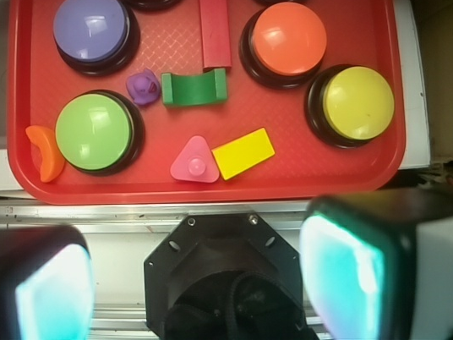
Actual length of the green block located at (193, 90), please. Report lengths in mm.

62 millimetres

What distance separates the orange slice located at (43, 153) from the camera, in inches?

10.7 inches

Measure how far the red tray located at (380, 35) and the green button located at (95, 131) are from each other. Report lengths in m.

0.320 metres

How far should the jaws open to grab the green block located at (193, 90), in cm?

3.1 centimetres

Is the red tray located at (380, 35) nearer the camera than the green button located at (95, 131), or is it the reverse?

the green button

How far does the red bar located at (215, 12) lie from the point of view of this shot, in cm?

28.2 centimetres

